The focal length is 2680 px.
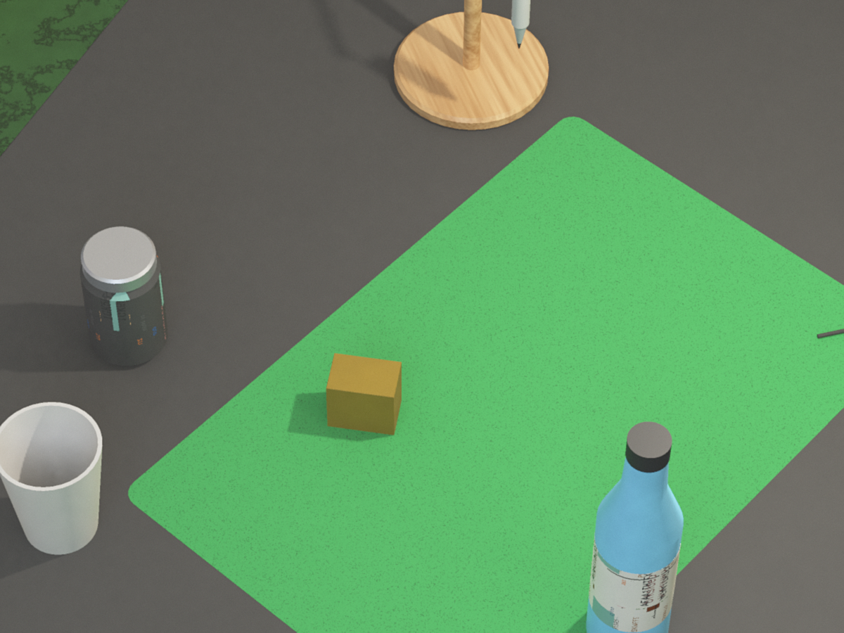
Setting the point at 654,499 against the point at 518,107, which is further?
the point at 518,107

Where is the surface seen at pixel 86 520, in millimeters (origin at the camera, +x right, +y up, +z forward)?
(-247, -150, 1972)

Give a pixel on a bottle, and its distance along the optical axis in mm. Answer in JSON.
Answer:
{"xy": [636, 541], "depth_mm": 1825}

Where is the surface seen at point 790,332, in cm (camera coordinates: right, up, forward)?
(29.3, -1.3, 213.1)

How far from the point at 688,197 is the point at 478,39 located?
0.736 feet

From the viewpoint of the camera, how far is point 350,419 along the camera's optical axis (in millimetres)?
2058

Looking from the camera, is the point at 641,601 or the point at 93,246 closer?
the point at 641,601

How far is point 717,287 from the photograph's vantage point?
215.9 centimetres

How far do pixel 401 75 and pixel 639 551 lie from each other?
23.97 inches

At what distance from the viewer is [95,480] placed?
6.377ft

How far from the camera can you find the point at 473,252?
2181mm

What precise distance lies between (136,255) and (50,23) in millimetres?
1509

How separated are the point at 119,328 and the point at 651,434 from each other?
19.00 inches

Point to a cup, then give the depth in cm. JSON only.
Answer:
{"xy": [52, 461], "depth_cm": 199.9}

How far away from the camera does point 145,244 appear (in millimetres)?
2046

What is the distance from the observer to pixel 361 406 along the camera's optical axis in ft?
6.70

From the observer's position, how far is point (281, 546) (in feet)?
6.56

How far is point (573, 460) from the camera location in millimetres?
2051

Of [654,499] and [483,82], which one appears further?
[483,82]
